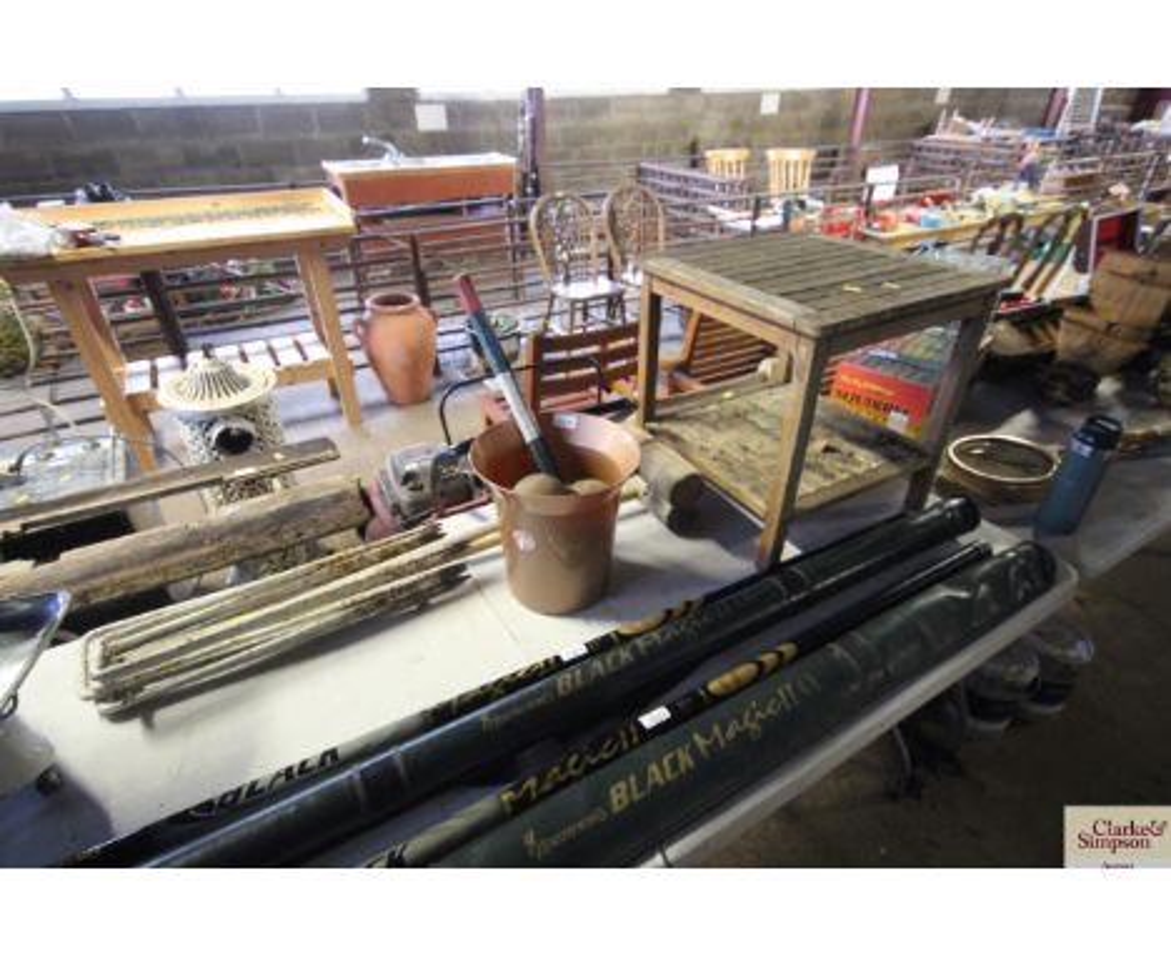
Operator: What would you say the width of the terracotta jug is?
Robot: 1.0 ft
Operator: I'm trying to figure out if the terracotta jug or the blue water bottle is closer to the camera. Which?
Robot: The blue water bottle
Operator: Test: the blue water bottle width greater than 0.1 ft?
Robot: Yep
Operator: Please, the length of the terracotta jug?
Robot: 1.6 ft
